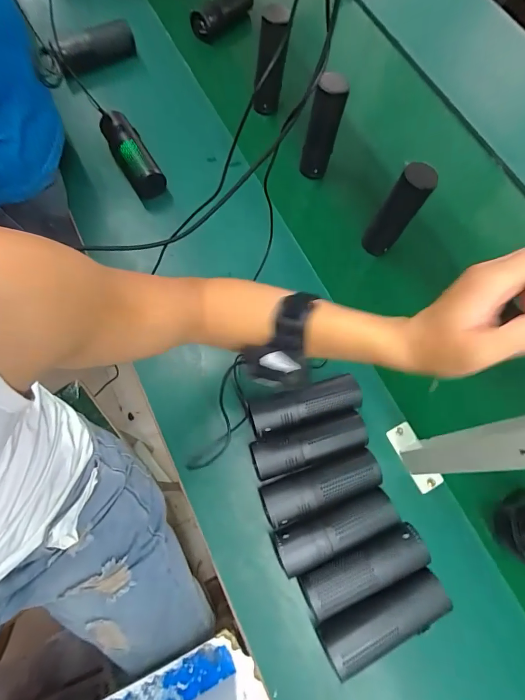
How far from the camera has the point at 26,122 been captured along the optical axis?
1.819ft

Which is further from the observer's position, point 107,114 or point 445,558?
point 107,114

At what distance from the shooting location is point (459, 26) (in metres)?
1.03

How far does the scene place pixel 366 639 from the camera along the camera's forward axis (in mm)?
436

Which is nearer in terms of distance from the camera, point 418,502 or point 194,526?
point 418,502

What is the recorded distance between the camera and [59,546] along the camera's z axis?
1.403 feet

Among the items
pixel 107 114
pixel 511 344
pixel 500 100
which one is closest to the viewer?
pixel 511 344

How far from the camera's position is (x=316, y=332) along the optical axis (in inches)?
12.74

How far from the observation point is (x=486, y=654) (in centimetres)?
48.9

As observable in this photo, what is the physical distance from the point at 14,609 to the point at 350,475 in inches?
17.94

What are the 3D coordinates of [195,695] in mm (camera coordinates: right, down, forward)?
(-84, 430, 457)

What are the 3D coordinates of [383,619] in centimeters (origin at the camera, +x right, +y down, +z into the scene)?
(14.8, 32.9, 44.6)

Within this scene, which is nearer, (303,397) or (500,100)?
(303,397)

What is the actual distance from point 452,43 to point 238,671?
61.39 inches

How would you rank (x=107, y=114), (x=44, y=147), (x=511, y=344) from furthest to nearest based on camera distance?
(x=107, y=114)
(x=44, y=147)
(x=511, y=344)

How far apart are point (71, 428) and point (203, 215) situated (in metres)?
0.32

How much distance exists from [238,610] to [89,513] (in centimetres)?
23.3

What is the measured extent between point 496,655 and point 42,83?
106.7cm

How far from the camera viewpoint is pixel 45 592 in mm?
461

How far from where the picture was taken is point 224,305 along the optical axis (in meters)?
0.35

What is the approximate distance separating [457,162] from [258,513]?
871mm

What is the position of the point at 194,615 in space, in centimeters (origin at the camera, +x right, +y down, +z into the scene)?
(-9.6, 37.5, 51.8)

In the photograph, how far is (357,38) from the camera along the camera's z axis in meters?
1.13
